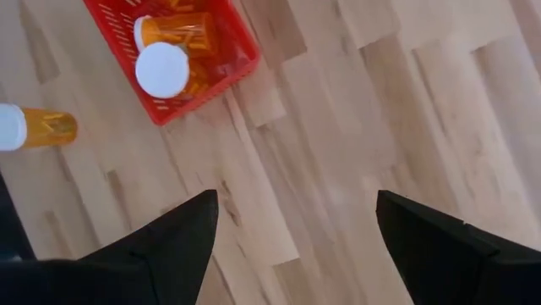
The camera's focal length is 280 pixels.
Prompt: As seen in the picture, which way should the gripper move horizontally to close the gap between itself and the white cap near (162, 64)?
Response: left

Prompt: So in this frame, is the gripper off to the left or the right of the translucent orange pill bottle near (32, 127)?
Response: right

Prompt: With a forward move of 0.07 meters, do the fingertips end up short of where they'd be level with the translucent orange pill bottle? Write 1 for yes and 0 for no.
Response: 1

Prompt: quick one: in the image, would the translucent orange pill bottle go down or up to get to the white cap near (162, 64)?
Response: up

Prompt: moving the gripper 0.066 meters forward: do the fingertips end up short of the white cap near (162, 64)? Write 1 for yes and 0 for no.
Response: 1

